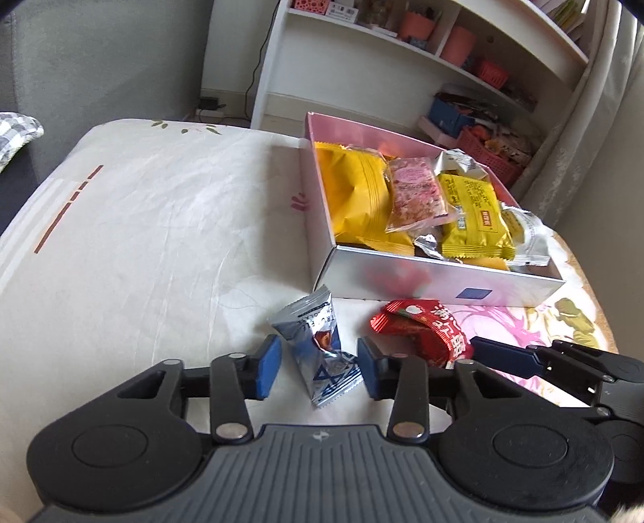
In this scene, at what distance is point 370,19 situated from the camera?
686 millimetres

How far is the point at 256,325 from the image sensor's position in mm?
170

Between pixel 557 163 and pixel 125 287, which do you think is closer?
pixel 125 287

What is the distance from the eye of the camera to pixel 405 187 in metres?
0.202

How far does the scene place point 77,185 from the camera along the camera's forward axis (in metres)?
0.188

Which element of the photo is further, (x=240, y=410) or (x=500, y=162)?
(x=500, y=162)

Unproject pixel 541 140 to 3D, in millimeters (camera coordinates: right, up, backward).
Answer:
(755, 457, -737)

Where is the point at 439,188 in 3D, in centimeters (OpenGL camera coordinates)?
(8.6, 6.2, -19.7)

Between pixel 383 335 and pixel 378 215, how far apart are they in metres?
0.081

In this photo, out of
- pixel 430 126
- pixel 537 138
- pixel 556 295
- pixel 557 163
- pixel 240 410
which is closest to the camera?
pixel 240 410

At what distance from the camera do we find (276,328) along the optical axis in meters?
0.155

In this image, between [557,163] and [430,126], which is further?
[430,126]

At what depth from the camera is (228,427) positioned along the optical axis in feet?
0.201

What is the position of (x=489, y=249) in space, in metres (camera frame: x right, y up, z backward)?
(0.130, 0.019, -0.202)

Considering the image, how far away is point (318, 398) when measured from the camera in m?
0.145

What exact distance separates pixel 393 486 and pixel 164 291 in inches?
6.41

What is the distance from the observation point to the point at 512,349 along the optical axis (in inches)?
6.11

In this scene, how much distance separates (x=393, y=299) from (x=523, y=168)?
0.922 metres

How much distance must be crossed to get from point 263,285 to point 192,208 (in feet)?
0.278

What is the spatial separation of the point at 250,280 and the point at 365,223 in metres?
0.085

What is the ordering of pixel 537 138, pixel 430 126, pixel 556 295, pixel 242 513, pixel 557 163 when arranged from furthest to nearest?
pixel 430 126
pixel 537 138
pixel 557 163
pixel 556 295
pixel 242 513

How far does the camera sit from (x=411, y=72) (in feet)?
2.980

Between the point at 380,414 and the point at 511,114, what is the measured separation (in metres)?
1.193
